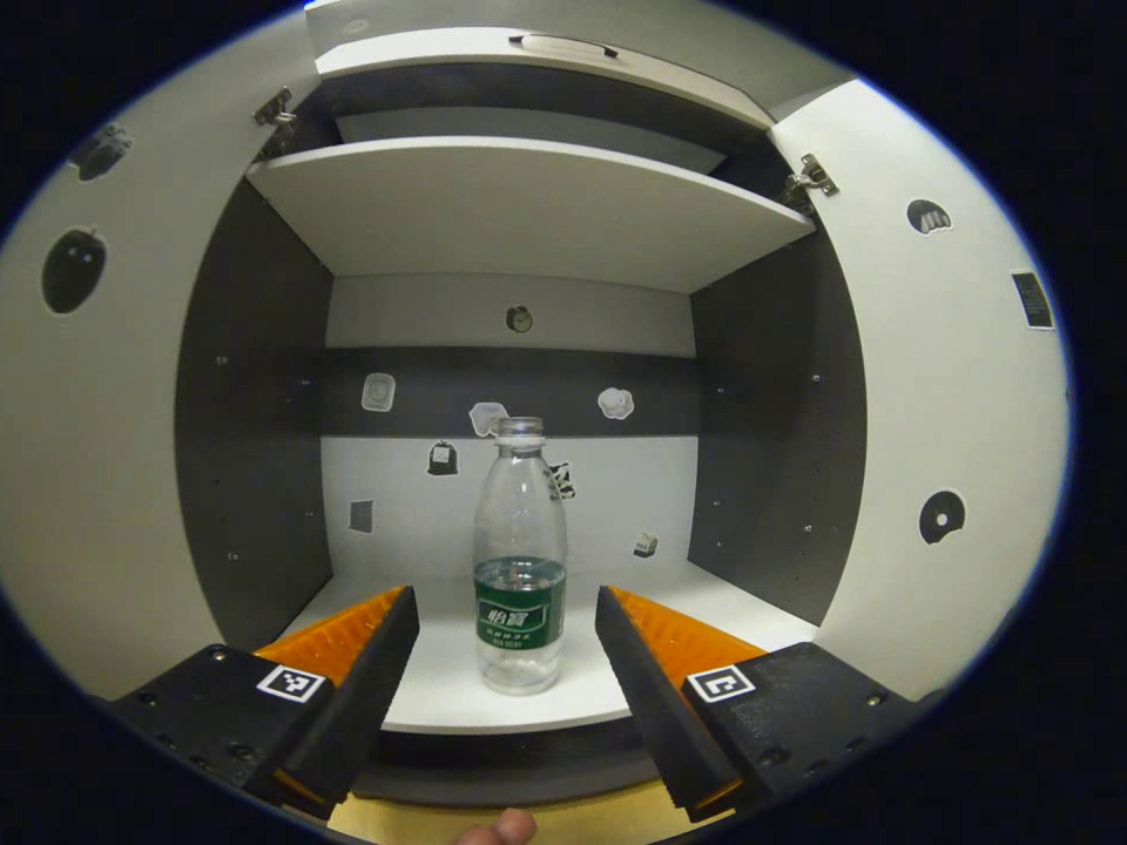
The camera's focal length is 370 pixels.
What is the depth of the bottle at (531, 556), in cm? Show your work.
Actual size ≈ 5.9 cm
Edges: (472, 556), (566, 556)
Size in the image = 566 − 472 = 94 px
Distance = focal length × actual size ÷ size in the image = 370 × 5.9 ÷ 94 = 23.2 cm
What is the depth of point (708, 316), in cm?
44.2
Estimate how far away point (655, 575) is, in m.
0.441
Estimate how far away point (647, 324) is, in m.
0.470
